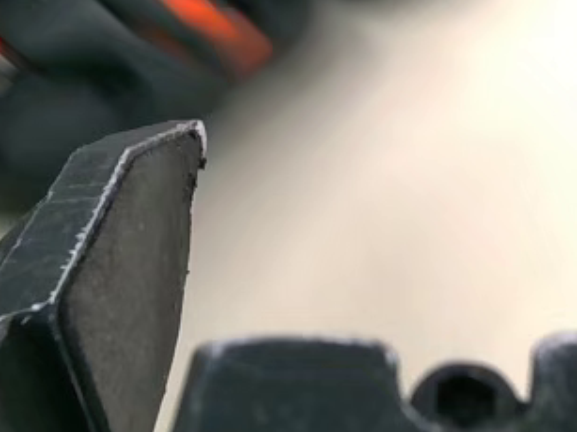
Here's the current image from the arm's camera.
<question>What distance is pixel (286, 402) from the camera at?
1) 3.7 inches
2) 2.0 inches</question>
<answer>2</answer>
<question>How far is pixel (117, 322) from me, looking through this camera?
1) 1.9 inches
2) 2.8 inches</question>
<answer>2</answer>
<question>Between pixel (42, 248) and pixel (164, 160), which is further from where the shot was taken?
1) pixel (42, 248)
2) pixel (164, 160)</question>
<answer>2</answer>
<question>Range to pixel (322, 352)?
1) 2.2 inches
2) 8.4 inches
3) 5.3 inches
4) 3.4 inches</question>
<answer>1</answer>
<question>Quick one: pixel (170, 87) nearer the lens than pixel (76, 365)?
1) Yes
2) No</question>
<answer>2</answer>
